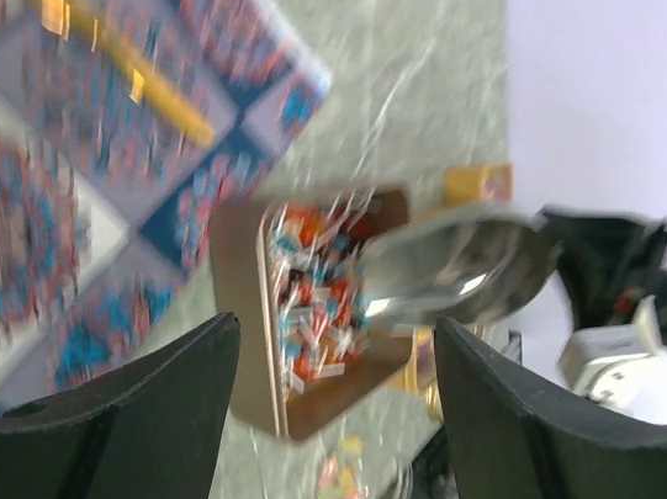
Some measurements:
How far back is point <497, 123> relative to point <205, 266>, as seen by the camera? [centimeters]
Around 39.8 cm

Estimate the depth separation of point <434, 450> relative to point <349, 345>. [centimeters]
Around 18.9 cm

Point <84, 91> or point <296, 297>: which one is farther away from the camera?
Point <296, 297>

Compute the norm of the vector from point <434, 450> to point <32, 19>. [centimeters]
Around 64.8 cm

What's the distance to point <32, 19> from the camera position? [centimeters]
Around 25.4 cm

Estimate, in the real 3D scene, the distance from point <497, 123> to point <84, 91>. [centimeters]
Around 62.3 cm

